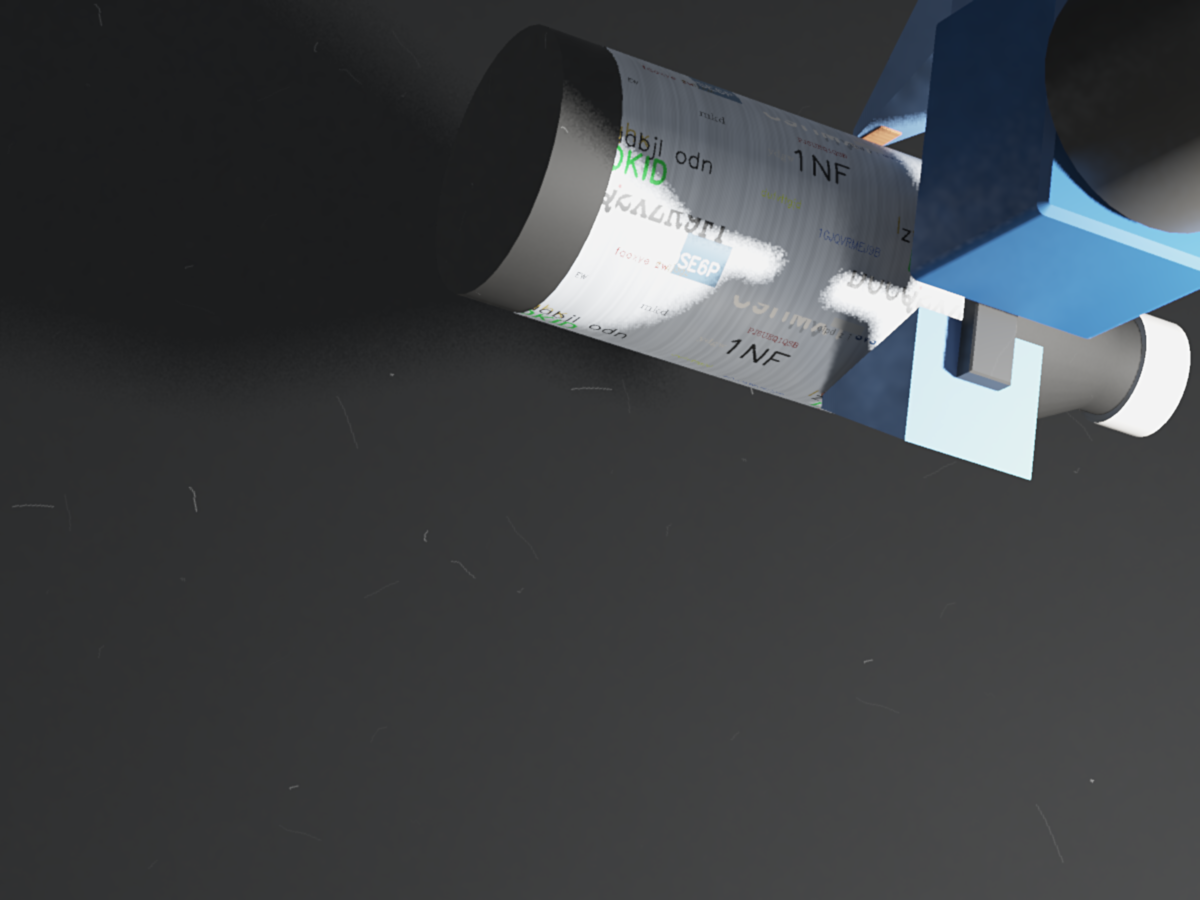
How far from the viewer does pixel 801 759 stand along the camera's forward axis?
39.36 inches

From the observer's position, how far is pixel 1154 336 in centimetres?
79.2

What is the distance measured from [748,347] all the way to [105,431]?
0.361 m

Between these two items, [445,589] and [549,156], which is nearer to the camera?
[549,156]

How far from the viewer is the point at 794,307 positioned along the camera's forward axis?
73.4 cm

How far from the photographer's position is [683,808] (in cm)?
99.3

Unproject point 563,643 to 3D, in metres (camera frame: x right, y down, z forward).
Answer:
(-0.012, 0.061, 1.014)

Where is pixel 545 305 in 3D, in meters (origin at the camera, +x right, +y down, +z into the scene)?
(-0.012, -0.033, 0.727)

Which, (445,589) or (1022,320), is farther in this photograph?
(445,589)

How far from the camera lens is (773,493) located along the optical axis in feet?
3.394

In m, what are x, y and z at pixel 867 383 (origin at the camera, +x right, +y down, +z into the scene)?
(0.060, -0.015, 0.722)

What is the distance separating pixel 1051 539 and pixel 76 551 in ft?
1.027

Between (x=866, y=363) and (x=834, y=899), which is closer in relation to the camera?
(x=866, y=363)

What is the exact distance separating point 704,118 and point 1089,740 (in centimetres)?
34.8

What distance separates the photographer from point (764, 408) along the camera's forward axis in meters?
1.046

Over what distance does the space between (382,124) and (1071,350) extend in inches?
14.87

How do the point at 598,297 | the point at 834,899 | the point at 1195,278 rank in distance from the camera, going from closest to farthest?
1. the point at 1195,278
2. the point at 598,297
3. the point at 834,899

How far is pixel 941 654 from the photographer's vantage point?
101.3 cm

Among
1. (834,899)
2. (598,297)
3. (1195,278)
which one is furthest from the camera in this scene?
(834,899)

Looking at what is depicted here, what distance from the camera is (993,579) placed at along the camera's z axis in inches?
40.28

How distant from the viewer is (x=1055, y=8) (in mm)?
662

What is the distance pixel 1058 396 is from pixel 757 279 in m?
0.094

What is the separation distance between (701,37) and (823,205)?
37.8 centimetres
